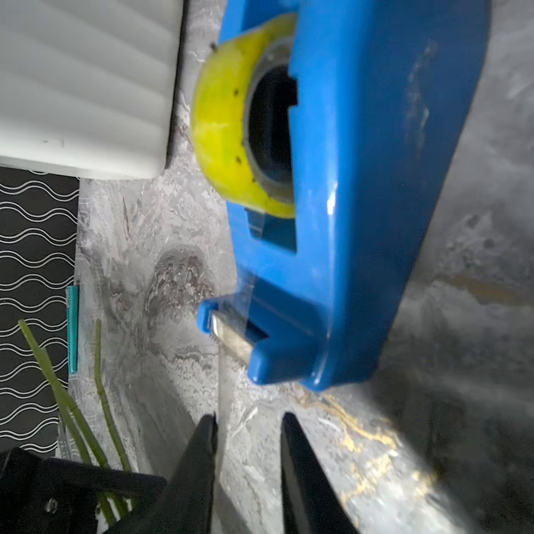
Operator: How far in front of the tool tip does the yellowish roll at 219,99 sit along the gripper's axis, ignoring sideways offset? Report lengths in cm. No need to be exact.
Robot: 1 cm
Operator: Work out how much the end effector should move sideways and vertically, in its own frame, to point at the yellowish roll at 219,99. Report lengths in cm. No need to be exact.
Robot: 1 cm to the left, 9 cm up
